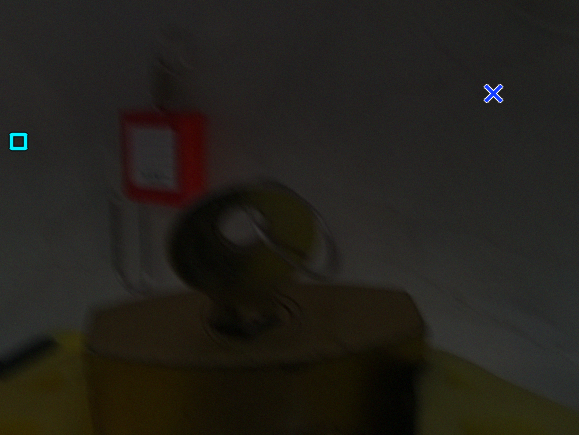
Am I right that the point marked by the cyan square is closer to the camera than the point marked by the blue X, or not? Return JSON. {"answer": false}
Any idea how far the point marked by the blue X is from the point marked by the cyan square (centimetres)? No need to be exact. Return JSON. {"answer_cm": 27}
